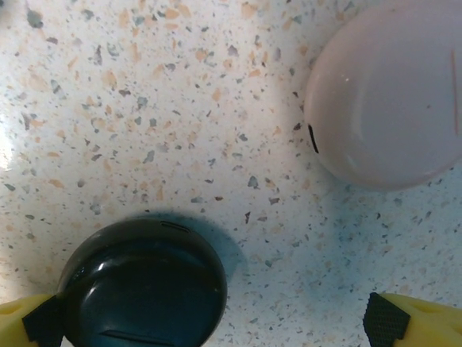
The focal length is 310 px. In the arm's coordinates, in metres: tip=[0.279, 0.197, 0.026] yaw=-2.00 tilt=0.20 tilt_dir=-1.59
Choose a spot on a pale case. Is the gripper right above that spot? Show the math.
Pale case: pixel (386, 95)
Where the gripper would land: (213, 309)
Error right in the picture ≈ 0.042 m
Error up in the picture ≈ 0.061 m
Picture right, in the arm's axes = (cos(yaw), sin(yaw)) = (cos(-2.00), sin(-2.00)) = (-0.416, -0.909)
Picture up, in the arm's axes = (-sin(yaw), cos(yaw)) = (0.909, -0.416)
Move = error right × picture right + error up × picture up = 0.042 × (-0.416, -0.909) + 0.061 × (0.909, -0.416) = (0.038, -0.064) m
Goal = tip + move = (0.279, 0.197) + (0.038, -0.064) = (0.317, 0.133) m
Distance to move = √(0.038² + (-0.064)²) = 0.074 m
Lined up (within 0.02 m)? 0.074 ≥ 0.02, so no
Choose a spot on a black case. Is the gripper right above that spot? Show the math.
Black case: pixel (143, 294)
Where the gripper would land: (213, 309)
Error right in the picture ≈ -0.019 m
Error up in the picture ≈ 0.011 m
Picture right, in the arm's axes = (cos(yaw), sin(yaw)) = (cos(-2.00), sin(-2.00)) = (-0.416, -0.909)
Picture up, in the arm's axes = (-sin(yaw), cos(yaw)) = (0.909, -0.416)
Move = error right × picture right + error up × picture up = -0.019 × (-0.416, -0.909) + 0.011 × (0.909, -0.416) = (0.018, 0.013) m
Goal = tip + move = (0.279, 0.197) + (0.018, 0.013) = (0.297, 0.210) m
Distance to move = √(0.018² + 0.013²) = 0.022 m
Lined up (within 0.02 m)? 0.022 ≥ 0.02, so no
